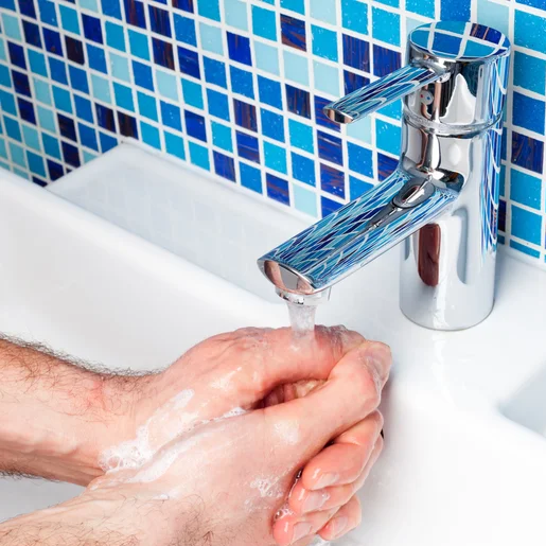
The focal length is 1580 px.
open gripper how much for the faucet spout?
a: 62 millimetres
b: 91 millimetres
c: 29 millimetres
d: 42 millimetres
c
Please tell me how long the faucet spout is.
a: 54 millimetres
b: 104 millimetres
b
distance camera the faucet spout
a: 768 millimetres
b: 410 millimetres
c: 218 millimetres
a
